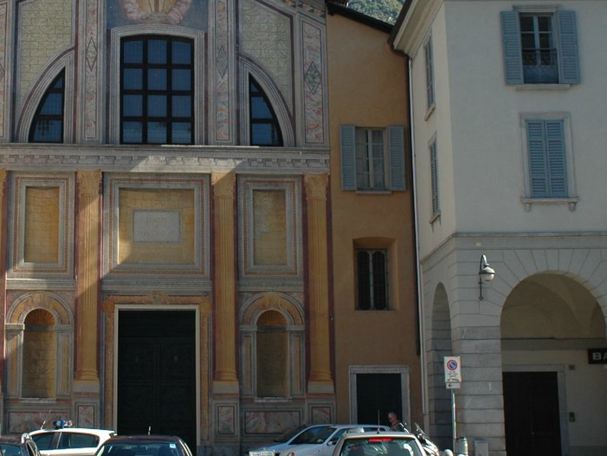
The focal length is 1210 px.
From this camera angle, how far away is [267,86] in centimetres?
3383

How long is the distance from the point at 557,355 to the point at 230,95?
11.2 m

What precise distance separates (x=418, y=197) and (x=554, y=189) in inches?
193

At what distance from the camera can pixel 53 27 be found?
3291 cm

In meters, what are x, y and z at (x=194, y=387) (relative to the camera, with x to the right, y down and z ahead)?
(-2.90, 4.21, 32.25)

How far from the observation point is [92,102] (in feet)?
107

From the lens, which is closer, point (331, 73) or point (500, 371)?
point (500, 371)

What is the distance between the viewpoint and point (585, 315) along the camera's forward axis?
33.5 m

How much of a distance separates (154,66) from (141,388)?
8878 millimetres

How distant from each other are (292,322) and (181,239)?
371 cm

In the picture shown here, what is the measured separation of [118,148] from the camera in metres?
32.2

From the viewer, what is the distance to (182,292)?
32.4 meters

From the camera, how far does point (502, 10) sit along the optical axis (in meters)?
30.2

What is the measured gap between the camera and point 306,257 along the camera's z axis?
109 ft

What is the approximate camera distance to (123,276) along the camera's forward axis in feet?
106

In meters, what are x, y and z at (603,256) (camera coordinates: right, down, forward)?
(6.96, 0.63, 29.55)

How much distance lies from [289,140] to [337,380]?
6.60 m

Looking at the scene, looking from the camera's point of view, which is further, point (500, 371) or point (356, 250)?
point (356, 250)

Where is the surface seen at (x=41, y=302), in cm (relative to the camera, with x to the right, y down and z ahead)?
(-688, 197, 3155)

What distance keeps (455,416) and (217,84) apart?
1098cm
